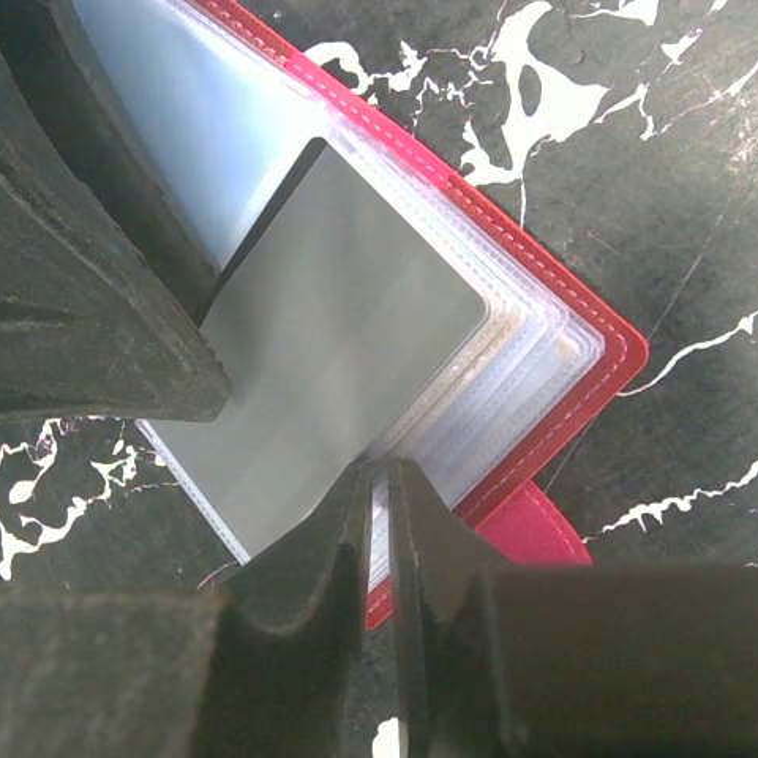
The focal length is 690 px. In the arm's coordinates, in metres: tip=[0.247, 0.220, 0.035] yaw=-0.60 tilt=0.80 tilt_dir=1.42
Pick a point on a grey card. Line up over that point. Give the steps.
Grey card: at (343, 316)
Where the gripper would land: (416, 448)
Error right in the image ≈ -0.007 m
Error up in the image ≈ 0.034 m
Image right, in the arm's axes = (cos(yaw), sin(yaw)) = (cos(-0.60), sin(-0.60)) = (0.825, -0.565)
Image up, in the arm's axes = (-sin(yaw), cos(yaw)) = (0.565, 0.825)
Move = error right × image right + error up × image up = -0.007 × (0.825, -0.565) + 0.034 × (0.565, 0.825) = (0.013, 0.032) m
Target = tip + move = (0.247, 0.220) + (0.013, 0.032) = (0.260, 0.252) m
Length of the move = √(0.013² + 0.032²) = 0.035 m
Lined up before moving (within 0.02 m)? 0.035 ≥ 0.02, so no
